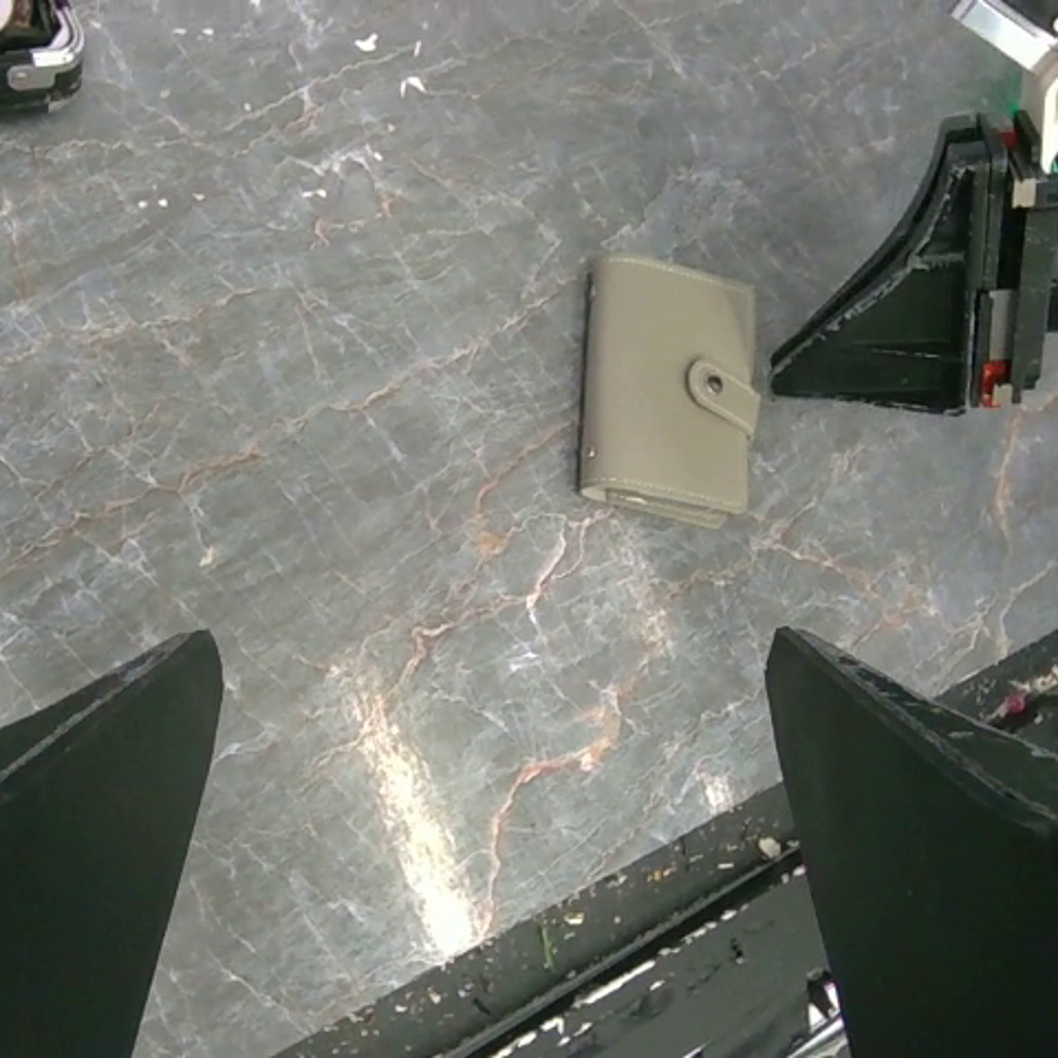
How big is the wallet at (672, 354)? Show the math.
Real size ≈ 11.2 cm
Endpoints: (661, 514), (679, 267)
Apparent size = √((679 - 661)² + (514 - 267)²) = 248 px
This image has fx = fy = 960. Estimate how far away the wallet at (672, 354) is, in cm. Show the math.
Depth = focal length · real size / apparent size = 960 · 11.2 / 248 = 43.4 cm
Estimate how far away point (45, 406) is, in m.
0.314
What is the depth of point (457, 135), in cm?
40.3
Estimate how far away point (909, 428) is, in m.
0.481
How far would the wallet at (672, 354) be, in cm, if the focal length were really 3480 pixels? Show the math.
Depth = focal length · real size / apparent size = 3480 · 11.2 / 248 = 157.2 cm
